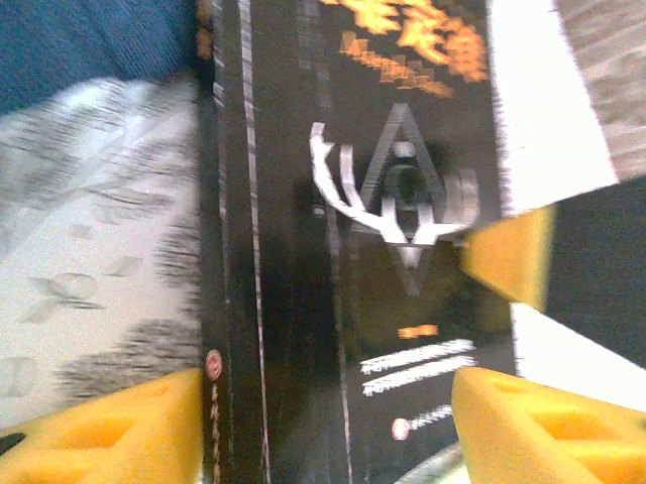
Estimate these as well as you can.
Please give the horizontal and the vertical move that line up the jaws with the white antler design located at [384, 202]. right by 0.02 metres, up by 0.03 metres
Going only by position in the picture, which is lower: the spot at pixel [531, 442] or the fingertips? the spot at pixel [531, 442]
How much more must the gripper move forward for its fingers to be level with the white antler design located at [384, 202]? roughly 0.06 metres
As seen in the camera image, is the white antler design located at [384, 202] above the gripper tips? yes
